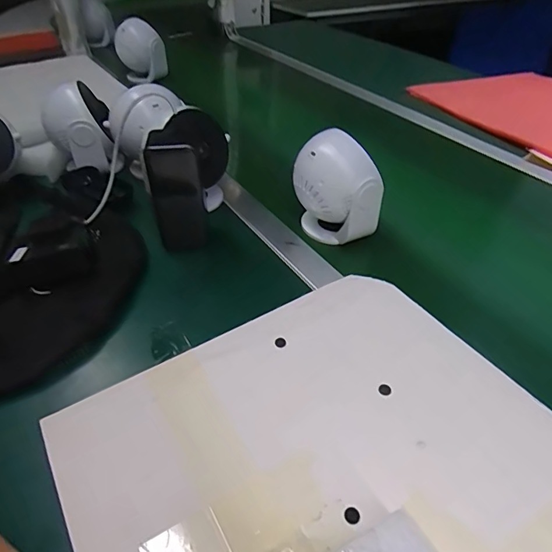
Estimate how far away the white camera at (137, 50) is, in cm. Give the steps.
Opposite edges: (127, 18), (154, 81)
Physical size parallel to the image plane: about 15.0 cm
Apparent size = sqrt((154 - 127)^2 + (81 - 18)^2) = 69 px
Focal length: about 440 px
Depth = focal length * physical size / apparent size = 440 * 15.0 / 69 = 95.7 cm
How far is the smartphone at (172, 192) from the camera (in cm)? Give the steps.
Opposite edges: (168, 147), (187, 250)
Physical size parallel to the image plane: about 11.4 cm
Apparent size = sqrt((187 - 168)^2 + (250 - 147)^2) = 105 px
Depth = focal length * physical size / apparent size = 440 * 11.4 / 105 = 47.8 cm
